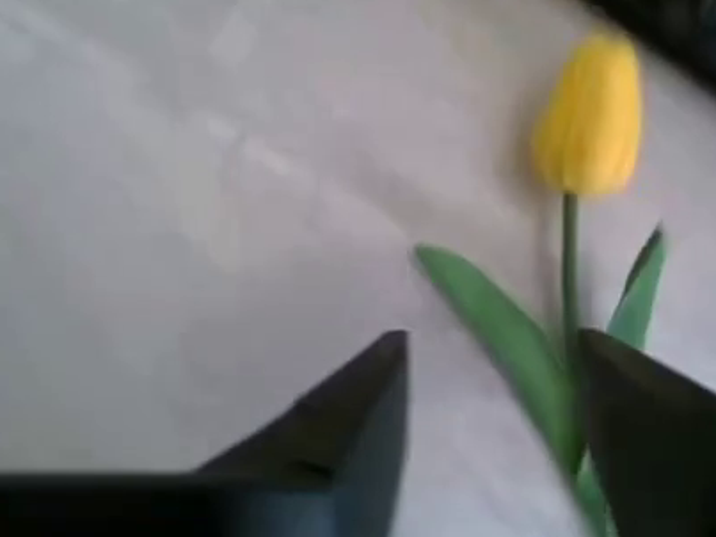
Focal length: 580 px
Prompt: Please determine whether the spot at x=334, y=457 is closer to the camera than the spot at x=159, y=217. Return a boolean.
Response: True

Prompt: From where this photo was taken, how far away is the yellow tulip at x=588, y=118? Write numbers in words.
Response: Nineteen centimetres

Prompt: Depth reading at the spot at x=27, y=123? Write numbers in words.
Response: Twenty centimetres

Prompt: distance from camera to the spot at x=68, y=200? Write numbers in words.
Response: Twenty centimetres

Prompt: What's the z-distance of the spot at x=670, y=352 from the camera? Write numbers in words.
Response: Twenty-one centimetres

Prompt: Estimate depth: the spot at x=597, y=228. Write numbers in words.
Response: Twenty-one centimetres

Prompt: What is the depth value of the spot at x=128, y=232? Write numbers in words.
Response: Twenty centimetres

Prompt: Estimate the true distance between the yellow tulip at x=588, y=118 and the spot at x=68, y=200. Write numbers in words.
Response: Seventeen centimetres

